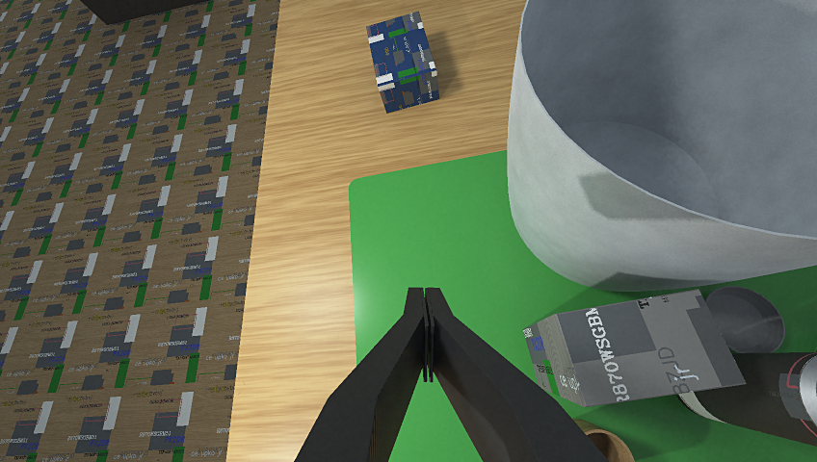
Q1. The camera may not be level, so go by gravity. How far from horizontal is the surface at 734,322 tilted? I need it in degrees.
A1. 0

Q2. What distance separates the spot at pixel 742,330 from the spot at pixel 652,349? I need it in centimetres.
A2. 19.6

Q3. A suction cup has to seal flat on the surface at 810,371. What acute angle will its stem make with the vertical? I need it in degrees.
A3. 46

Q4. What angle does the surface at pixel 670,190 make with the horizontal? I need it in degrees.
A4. 0

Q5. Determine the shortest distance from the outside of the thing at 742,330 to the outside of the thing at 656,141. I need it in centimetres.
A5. 2.1

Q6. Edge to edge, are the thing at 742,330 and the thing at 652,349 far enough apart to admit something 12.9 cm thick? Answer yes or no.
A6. No

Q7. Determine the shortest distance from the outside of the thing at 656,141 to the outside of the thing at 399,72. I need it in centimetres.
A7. 14.0

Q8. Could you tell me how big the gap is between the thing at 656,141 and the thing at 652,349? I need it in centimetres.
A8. 0.7

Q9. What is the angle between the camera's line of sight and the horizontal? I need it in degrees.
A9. 67

